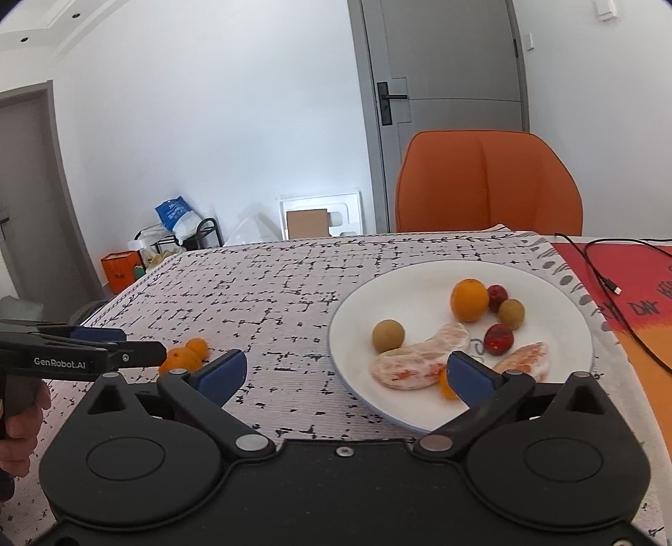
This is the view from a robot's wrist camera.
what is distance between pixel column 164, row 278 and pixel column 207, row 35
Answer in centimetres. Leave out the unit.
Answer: 177.4
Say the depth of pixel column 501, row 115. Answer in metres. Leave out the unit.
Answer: 1.337
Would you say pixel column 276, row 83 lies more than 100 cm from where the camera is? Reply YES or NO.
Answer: YES.
